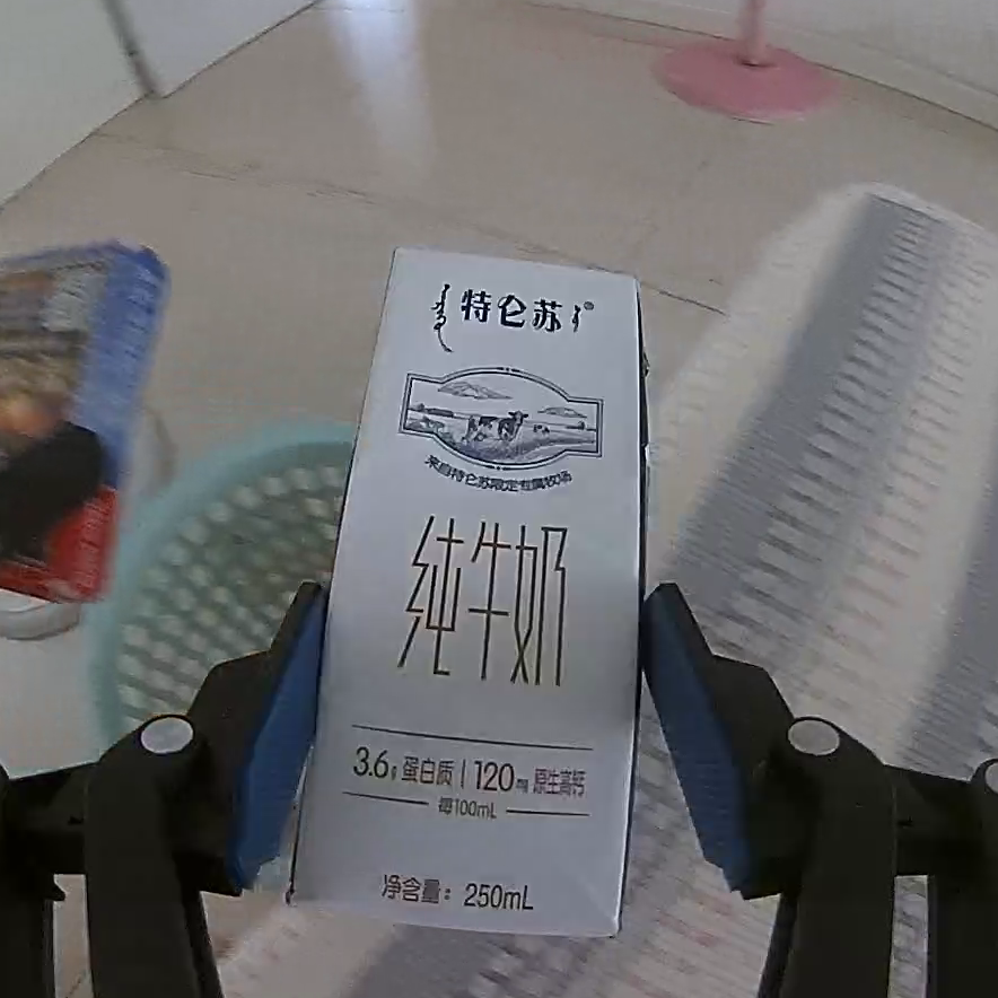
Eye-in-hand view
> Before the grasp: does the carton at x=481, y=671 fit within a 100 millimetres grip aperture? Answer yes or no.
Yes.
